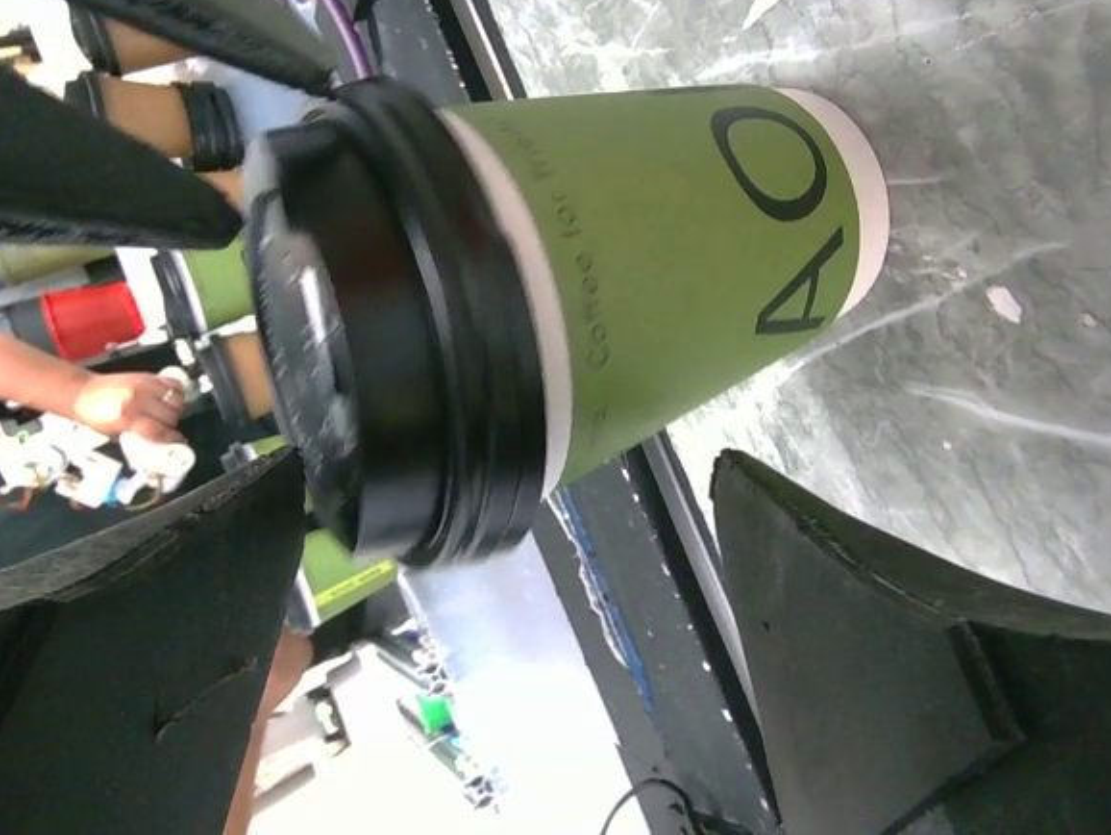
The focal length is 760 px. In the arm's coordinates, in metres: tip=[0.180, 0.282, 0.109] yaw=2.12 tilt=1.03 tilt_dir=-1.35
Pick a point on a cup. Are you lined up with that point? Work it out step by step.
Cup: at (502, 287)
Spot straight below the gripper: (838, 327)
Offset right in the image: about 0.019 m, ignoring height (the point only appears left of the landing spot because of the viewpoint)
Offset up in the image: about 0.050 m
Image right, in the arm's axes = (cos(yaw), sin(yaw)) = (cos(2.12), sin(2.12)) = (-0.522, 0.853)
Image up, in the arm's axes = (-sin(yaw), cos(yaw)) = (-0.853, -0.522)
Move = offset right * image right + offset up * image up = 0.019 * (-0.522, 0.853) + 0.050 * (-0.853, -0.522) = (-0.053, -0.010) m
Target = tip + move = (0.180, 0.282) + (-0.053, -0.010) = (0.127, 0.272) m
Length of the move = sqrt((-0.053)^2 + (-0.010)^2) = 0.054 m
Lined up (within 0.02 m)? 0.054 >= 0.02, so no
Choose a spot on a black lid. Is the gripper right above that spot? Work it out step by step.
Black lid: at (395, 326)
Spot straight below the gripper: (838, 327)
Offset right in the image: about 0.016 m, ignoring height (the point only appears left of the landing spot because of the viewpoint)
Offset up in the image: about 0.048 m
Image right, in the arm's axes = (cos(yaw), sin(yaw)) = (cos(2.12), sin(2.12)) = (-0.522, 0.853)
Image up, in the arm's axes = (-sin(yaw), cos(yaw)) = (-0.853, -0.522)
Move = offset right * image right + offset up * image up = 0.016 * (-0.522, 0.853) + 0.048 * (-0.853, -0.522) = (-0.049, -0.011) m
Target = tip + move = (0.180, 0.282) + (-0.049, -0.011) = (0.131, 0.271) m
Length of the move = sqrt((-0.049)^2 + (-0.011)^2) = 0.050 m
Lined up (within 0.02 m)? 0.050 >= 0.02, so no
